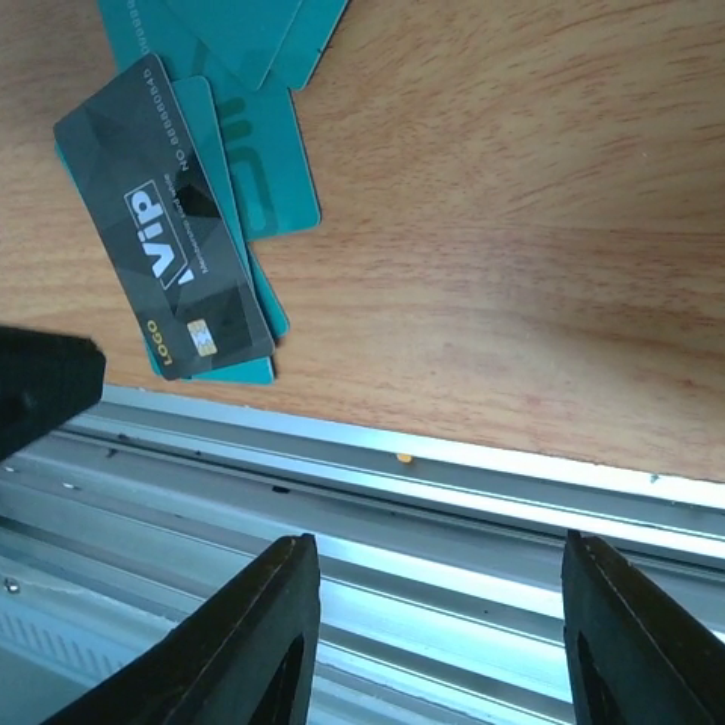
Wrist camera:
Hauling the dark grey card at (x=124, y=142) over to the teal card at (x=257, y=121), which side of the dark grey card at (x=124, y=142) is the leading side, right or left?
right
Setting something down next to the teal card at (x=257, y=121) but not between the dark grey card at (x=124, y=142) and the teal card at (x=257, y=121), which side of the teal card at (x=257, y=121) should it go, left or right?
right
